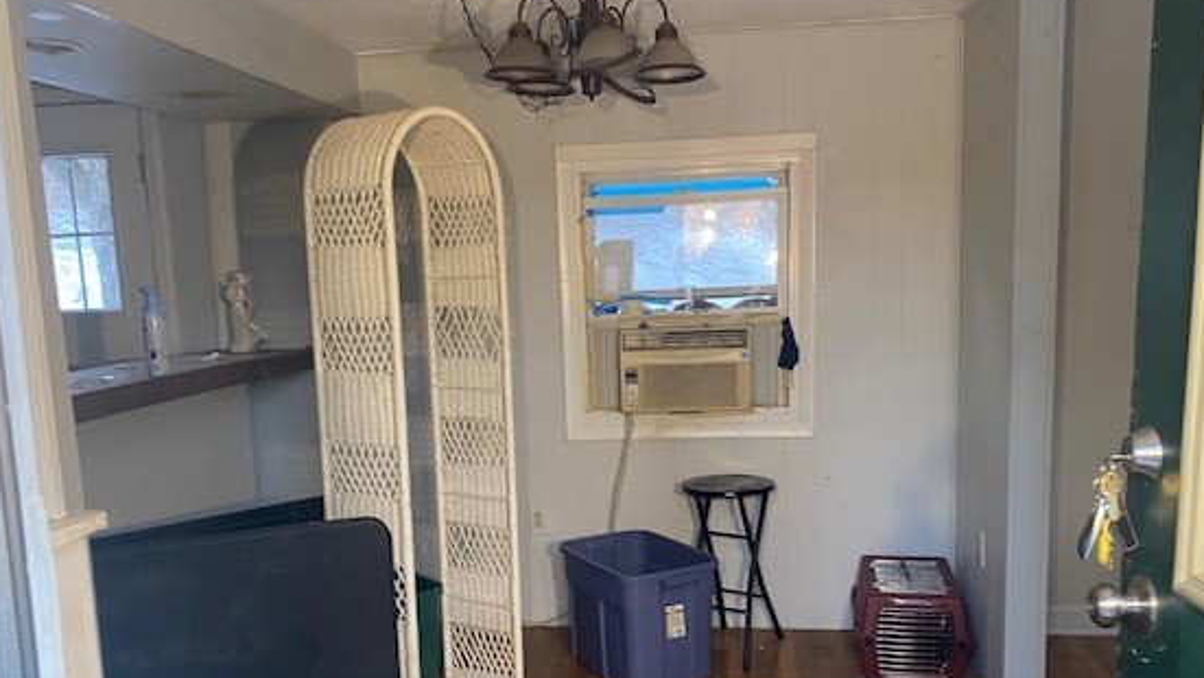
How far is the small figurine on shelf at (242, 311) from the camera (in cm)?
345.3
